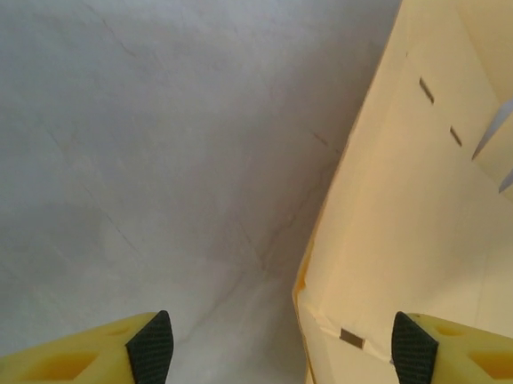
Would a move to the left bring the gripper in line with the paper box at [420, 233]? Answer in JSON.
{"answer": false}

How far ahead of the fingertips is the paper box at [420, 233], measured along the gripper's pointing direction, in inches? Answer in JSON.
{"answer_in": 4.3}

